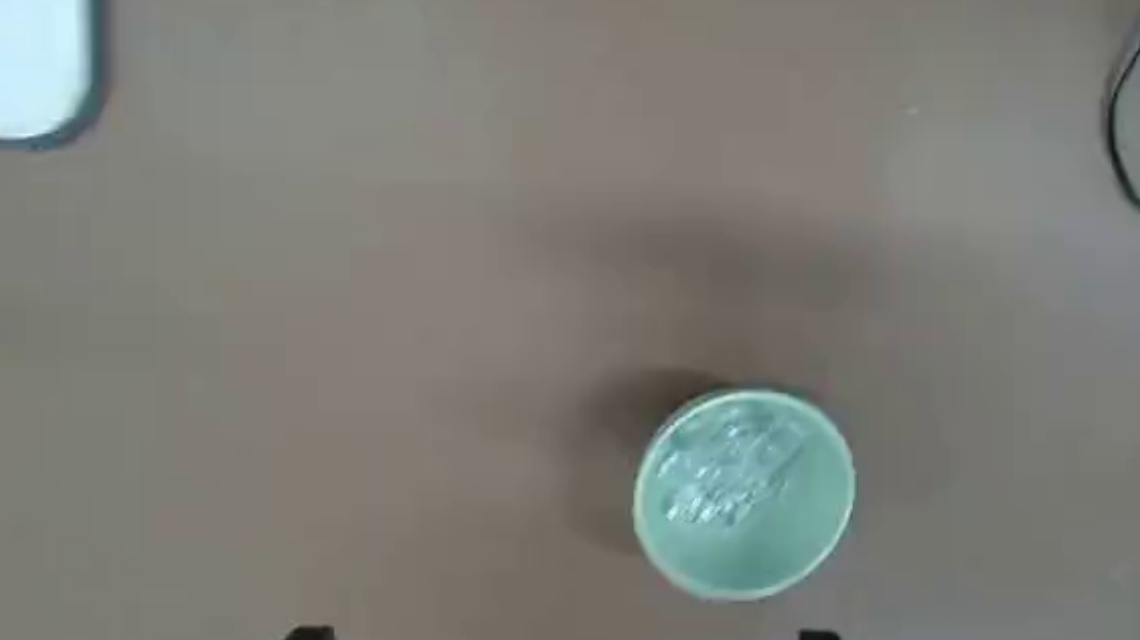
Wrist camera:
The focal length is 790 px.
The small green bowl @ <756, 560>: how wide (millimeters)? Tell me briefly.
The estimated width of the small green bowl @ <756, 560> is 119 mm.
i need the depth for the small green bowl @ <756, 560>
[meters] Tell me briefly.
Measured from the camera, the small green bowl @ <756, 560> is 0.444 m away.
